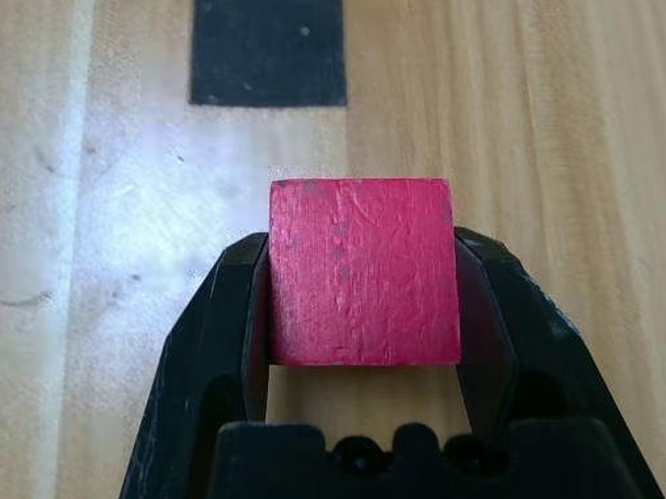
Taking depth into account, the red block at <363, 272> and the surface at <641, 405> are 10cm apart.
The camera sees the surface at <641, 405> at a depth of 15cm.
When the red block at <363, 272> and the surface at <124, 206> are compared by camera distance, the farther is the surface at <124, 206>.
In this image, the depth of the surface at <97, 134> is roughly 15cm.
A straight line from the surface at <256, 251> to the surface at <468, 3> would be 12cm long.
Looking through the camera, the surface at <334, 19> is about 16cm away.
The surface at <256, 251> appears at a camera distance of 11cm.
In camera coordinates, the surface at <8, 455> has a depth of 13cm.
